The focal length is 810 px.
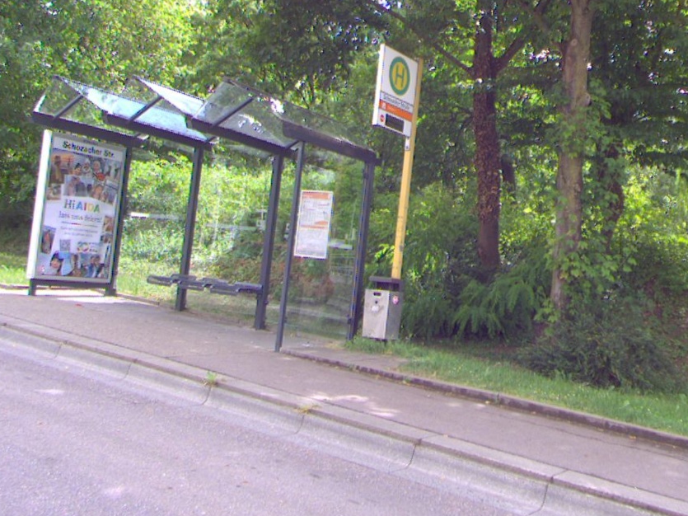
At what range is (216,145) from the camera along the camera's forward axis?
39.5ft

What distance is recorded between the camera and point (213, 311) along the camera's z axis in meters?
13.5

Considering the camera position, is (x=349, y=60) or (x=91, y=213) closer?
(x=91, y=213)

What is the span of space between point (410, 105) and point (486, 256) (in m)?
4.67

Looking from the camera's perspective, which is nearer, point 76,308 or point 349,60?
point 76,308

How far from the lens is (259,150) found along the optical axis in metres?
10.9

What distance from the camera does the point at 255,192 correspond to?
19.6 metres

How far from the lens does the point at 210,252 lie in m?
17.6

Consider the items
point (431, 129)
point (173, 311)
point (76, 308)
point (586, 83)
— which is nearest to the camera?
point (586, 83)

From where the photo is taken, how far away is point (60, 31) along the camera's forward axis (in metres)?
16.5

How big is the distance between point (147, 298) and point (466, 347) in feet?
18.9

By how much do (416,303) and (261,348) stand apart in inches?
131

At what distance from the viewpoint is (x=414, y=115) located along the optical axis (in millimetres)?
9868

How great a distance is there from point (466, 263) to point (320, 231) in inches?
205

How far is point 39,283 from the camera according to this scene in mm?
11790

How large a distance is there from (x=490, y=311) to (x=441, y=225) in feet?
11.2

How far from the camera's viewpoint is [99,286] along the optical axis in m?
12.6

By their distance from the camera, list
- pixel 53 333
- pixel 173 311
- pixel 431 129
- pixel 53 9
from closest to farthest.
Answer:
pixel 53 333, pixel 173 311, pixel 431 129, pixel 53 9

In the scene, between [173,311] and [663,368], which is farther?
[173,311]

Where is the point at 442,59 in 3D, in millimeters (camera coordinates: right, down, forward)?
(1876, -3603, 15163)

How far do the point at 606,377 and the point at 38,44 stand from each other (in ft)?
37.9

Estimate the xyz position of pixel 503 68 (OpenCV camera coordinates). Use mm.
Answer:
(2686, -3048, 13287)

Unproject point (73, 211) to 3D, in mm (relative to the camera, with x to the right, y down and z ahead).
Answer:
(-3809, -650, 12089)
